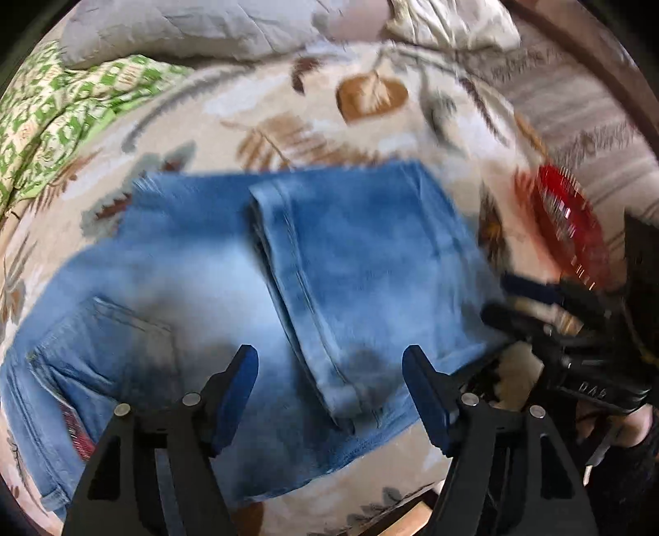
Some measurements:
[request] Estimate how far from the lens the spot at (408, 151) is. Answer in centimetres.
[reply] 24 centimetres
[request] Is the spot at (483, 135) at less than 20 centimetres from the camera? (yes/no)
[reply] no
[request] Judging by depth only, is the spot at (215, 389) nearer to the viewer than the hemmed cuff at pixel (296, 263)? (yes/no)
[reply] yes
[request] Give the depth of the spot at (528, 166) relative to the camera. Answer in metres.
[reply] 0.28 metres
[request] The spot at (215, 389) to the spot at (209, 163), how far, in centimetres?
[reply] 21 centimetres
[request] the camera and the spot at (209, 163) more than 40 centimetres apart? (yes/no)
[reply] no
